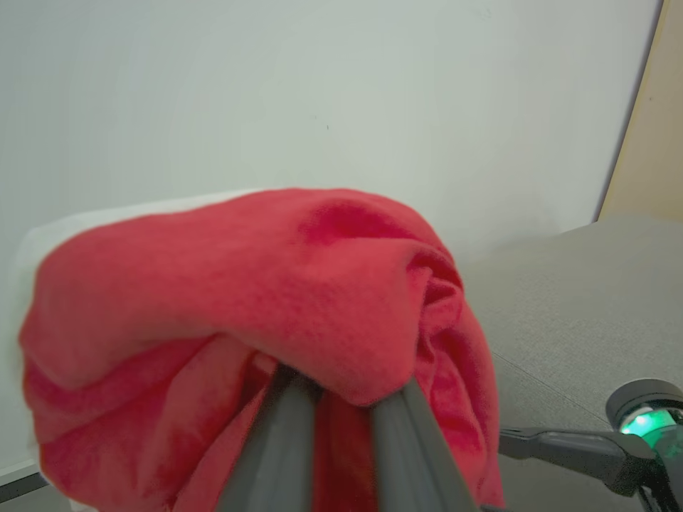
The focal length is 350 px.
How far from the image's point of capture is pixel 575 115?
1169 millimetres

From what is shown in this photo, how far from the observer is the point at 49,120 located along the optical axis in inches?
17.42

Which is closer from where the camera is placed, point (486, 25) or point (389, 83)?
point (389, 83)

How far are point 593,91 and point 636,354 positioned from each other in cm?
111.2

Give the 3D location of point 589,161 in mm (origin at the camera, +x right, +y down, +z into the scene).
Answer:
(954, -365, 1339)

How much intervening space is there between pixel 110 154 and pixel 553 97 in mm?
1177

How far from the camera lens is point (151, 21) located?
47.3 centimetres

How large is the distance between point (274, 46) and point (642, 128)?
1.367 meters

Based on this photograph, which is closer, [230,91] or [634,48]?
[230,91]

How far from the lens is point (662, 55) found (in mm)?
1146

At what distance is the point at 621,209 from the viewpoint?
1347mm

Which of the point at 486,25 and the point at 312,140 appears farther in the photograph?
the point at 486,25

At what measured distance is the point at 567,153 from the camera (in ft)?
4.015

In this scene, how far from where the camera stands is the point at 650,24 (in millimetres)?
1250

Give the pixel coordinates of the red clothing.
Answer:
[247, 298]

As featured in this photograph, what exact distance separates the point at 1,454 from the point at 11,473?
1.64 inches

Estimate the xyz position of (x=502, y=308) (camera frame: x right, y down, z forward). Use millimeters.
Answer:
(258, 84, 552)

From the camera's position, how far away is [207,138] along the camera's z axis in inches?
22.22
